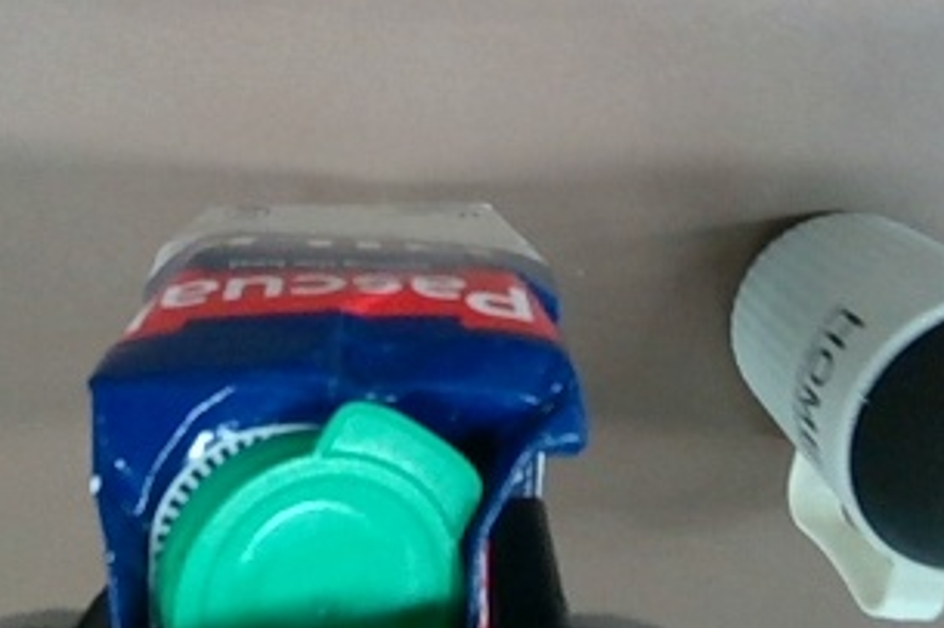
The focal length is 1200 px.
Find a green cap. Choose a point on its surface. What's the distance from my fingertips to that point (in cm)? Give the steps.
Where the fingertips would meet: pixel (349, 608), depth ≈ 16.4 cm
Green cap: pixel (307, 576), depth ≈ 11.5 cm
Ahead = object depth − fingertip depth = 11.5 − 16.4 = -4.9 cm
Right of the fingertips ≈ -0.1 cm
Down from the fingertips ≈ -2.2 cm
Straight-line distance = √(ahead² + right² + down²) = √((-4.9)² + (-0.1)² + (-2.2)²) = 5.4 cm
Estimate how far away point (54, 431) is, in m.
0.40
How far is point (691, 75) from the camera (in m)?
0.39
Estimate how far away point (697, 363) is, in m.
0.41
